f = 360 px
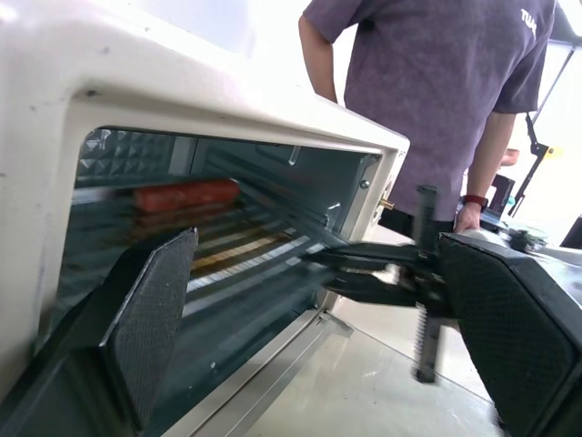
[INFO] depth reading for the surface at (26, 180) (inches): 2.6
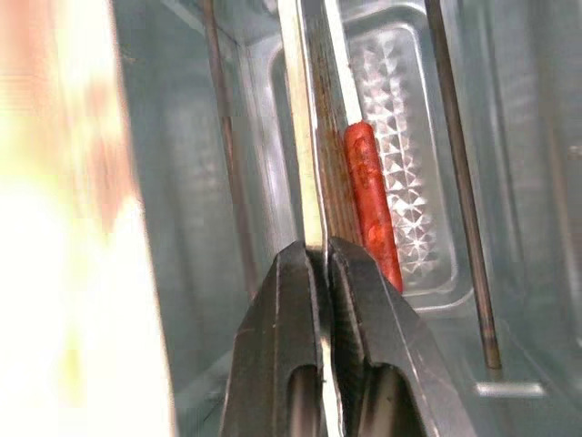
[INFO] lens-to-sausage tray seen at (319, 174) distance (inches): 3.5
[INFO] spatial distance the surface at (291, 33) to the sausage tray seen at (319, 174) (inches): 1.5
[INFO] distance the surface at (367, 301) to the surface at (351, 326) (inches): 0.2
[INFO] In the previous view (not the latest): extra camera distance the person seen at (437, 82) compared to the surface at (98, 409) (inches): 29.1
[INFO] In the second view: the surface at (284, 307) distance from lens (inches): 2.6
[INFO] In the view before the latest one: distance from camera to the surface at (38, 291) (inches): 2.8
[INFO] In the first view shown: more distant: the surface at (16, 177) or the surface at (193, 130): surface at (193, 130)
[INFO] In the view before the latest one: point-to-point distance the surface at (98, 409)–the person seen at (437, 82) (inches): 35.1
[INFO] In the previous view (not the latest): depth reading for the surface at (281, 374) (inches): 10.9
